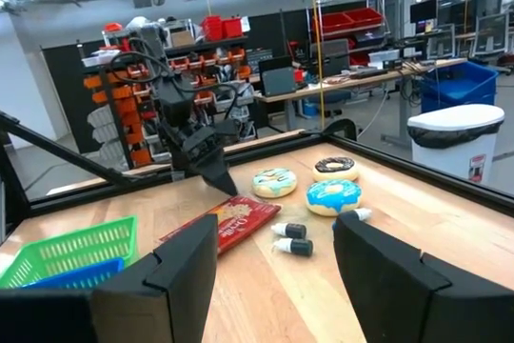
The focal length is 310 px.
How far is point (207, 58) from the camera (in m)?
2.188
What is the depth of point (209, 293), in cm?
9.2
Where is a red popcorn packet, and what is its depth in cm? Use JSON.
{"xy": [245, 213], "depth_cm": 48.3}
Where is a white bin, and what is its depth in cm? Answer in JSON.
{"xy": [454, 131], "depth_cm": 146.1}
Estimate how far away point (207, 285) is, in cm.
8.8
